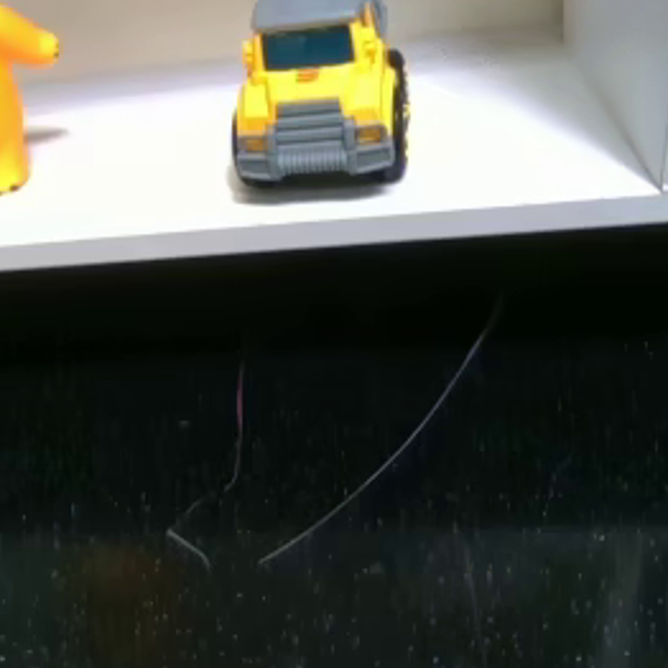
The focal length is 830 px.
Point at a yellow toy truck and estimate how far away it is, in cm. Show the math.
Location: (322, 110)
Opposite edges: (246, 68), (404, 68)
Span in pixels = 404 − 246 = 158 px
Actual span ≈ 5.8 cm
Distance from the camera = focal length × actual span ÷ span in pixels = 830 × 5.8 ÷ 158 = 30.5 cm
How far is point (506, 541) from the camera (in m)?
0.28
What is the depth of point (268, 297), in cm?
42.4
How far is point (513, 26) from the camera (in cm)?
43.6
